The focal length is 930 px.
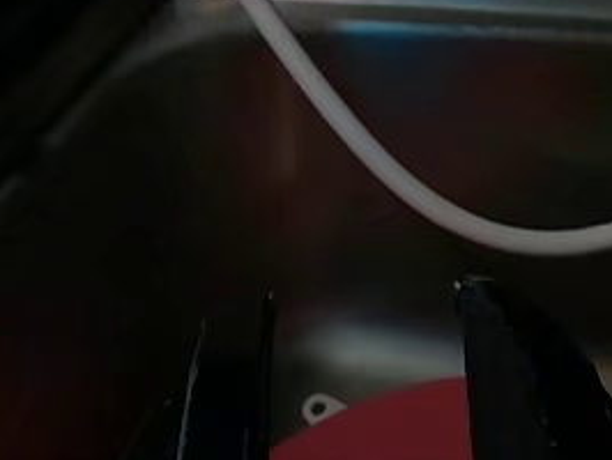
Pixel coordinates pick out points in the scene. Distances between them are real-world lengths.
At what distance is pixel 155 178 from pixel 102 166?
33 mm

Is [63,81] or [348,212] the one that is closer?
[63,81]

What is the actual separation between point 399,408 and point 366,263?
0.08 meters

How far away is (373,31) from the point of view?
39.0cm

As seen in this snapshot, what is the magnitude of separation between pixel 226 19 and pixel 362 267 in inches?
5.33

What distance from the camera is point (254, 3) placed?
0.39 metres

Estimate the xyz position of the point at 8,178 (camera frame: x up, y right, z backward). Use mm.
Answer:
(18, -99, -306)

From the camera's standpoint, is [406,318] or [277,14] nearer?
[277,14]

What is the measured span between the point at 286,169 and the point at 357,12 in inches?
2.96

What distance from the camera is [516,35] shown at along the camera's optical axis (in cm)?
37.9

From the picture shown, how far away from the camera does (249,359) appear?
94 mm

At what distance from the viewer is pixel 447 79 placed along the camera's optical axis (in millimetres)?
394

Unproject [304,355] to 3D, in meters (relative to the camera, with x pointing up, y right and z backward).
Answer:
(-0.061, -0.001, -0.466)

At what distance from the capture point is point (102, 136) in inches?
13.79

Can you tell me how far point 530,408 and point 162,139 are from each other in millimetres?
309

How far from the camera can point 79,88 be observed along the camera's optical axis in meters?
0.35

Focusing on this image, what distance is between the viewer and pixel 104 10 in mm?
376

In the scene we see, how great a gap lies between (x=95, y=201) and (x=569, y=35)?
0.20m

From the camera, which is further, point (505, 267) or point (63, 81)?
point (505, 267)

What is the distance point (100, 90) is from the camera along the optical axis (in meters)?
0.35

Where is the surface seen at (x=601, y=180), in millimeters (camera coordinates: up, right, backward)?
(22, 129, -406)
